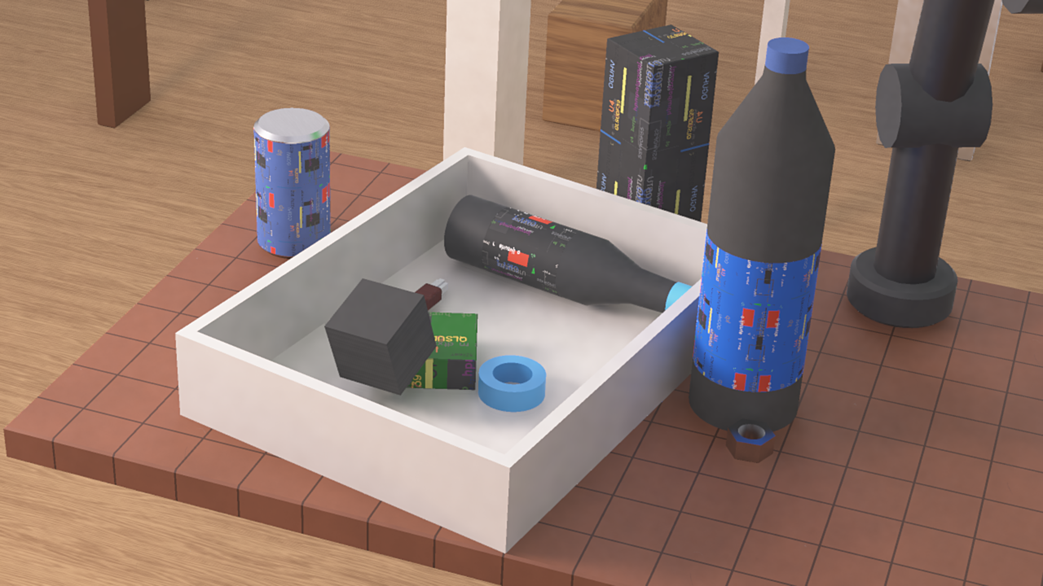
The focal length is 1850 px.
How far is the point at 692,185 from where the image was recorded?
65.04 inches

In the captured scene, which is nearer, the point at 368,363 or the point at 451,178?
the point at 368,363

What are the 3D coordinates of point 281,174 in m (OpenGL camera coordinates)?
(-0.209, 0.103, -1.613)

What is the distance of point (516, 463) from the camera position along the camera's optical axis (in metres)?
1.280

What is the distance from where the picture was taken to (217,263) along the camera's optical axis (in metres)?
1.647

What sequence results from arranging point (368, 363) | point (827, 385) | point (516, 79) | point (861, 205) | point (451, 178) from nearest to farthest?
point (368, 363) < point (827, 385) < point (451, 178) < point (516, 79) < point (861, 205)

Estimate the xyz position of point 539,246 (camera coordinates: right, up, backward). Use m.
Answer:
(0.015, 0.040, -1.590)

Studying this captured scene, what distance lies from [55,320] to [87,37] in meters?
1.176

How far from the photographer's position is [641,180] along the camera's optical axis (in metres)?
1.618

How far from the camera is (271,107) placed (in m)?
3.727

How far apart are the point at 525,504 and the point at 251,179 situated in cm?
222.6

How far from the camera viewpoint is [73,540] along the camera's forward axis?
8.252 feet

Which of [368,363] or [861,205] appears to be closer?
[368,363]

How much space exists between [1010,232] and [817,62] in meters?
0.798

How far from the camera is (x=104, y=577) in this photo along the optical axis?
8.040ft

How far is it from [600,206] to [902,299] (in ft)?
0.899

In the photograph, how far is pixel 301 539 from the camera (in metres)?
2.538
